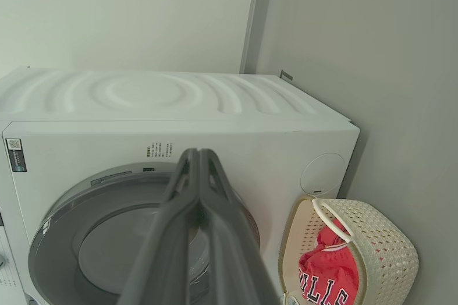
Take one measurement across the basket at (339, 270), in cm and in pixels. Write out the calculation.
Actual size ≈ 26.3 cm
Edges: (279, 267), (415, 275)
Apparent size = √((415 − 279)² + (275 − 267)²) = 136 px
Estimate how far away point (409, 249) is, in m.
0.457
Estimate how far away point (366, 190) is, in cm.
57.7
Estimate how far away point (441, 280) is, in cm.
41.8
